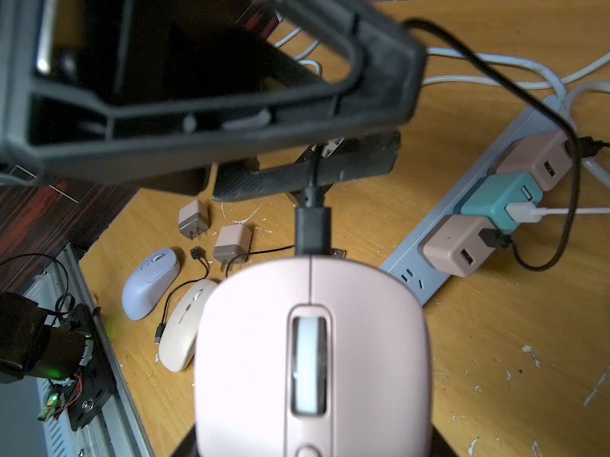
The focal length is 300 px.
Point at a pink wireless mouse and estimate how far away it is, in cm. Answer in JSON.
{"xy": [311, 379], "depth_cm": 6.4}
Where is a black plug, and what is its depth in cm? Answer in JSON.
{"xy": [311, 227], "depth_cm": 8.0}
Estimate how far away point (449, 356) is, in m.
0.248
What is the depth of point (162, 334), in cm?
40.5
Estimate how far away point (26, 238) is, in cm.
60.5
